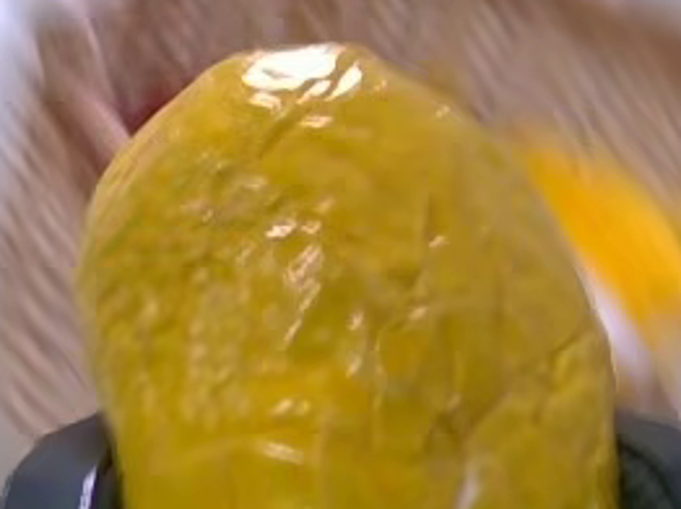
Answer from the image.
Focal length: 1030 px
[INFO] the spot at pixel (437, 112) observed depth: 9.1 centimetres
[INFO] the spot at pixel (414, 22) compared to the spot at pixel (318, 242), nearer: the spot at pixel (318, 242)
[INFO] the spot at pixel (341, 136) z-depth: 8.3 centimetres
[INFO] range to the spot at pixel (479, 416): 7.2 centimetres
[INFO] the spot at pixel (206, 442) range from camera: 7.0 centimetres
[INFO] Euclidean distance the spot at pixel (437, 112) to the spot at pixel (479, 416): 3.0 centimetres
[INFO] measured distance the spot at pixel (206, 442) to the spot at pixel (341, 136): 2.7 centimetres
